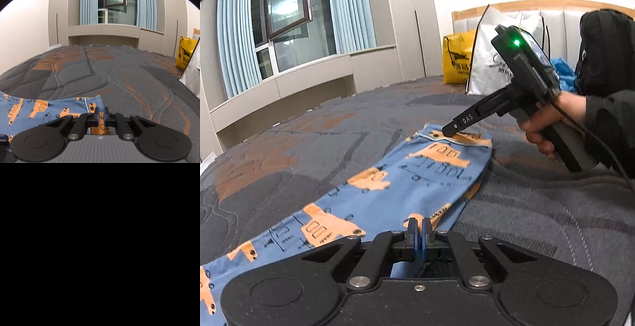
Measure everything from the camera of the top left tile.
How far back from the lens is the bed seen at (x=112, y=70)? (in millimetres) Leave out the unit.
413

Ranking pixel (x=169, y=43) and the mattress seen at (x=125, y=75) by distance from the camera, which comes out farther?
pixel (x=169, y=43)

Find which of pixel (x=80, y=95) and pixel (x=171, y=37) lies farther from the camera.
pixel (x=171, y=37)

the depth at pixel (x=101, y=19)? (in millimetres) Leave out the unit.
1822

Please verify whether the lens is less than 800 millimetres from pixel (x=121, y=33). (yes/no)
No

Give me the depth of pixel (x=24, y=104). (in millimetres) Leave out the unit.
189

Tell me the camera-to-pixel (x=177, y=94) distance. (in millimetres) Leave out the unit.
257

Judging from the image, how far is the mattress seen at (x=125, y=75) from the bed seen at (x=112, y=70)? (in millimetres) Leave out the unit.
68

